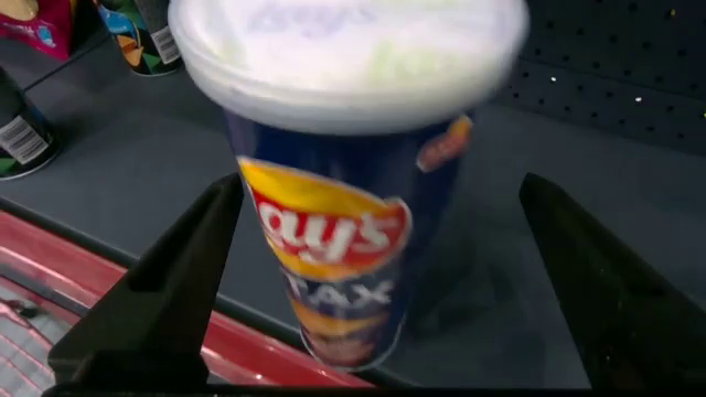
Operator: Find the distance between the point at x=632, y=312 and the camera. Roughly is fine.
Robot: approximately 7 cm
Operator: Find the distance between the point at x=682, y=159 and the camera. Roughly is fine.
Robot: approximately 34 cm
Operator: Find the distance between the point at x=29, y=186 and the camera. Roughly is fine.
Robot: approximately 30 cm
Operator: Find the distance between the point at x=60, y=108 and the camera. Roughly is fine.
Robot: approximately 36 cm
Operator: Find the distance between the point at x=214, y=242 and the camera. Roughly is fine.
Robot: approximately 10 cm
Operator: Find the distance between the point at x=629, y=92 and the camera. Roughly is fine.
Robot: approximately 32 cm
